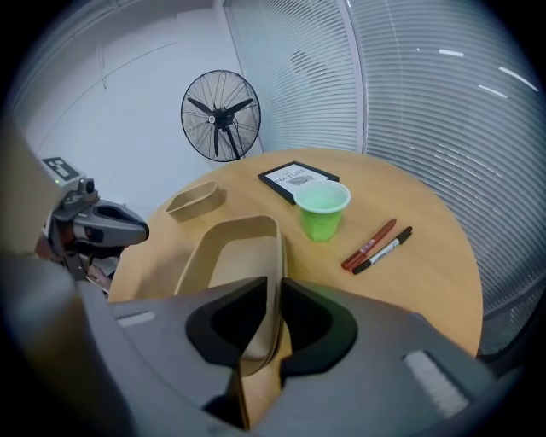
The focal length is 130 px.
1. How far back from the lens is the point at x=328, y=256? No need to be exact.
I'd estimate 7 inches.
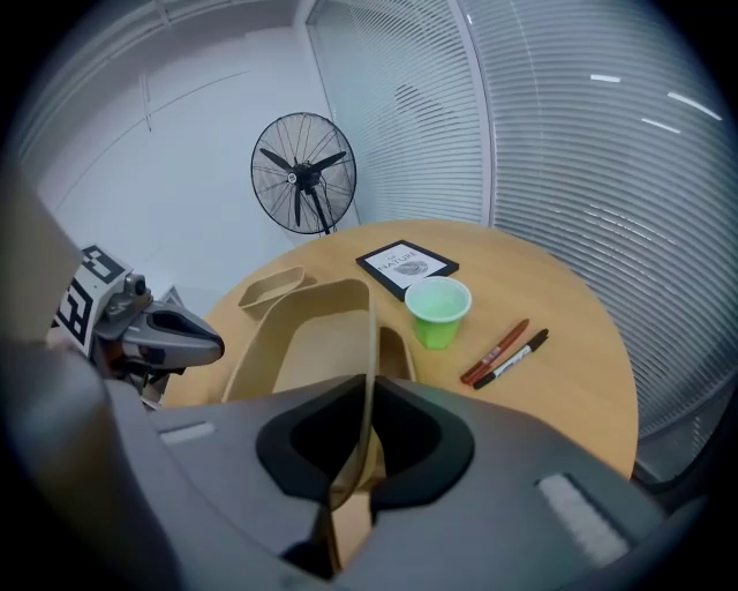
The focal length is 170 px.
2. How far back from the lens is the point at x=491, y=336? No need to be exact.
I'd estimate 8 inches.
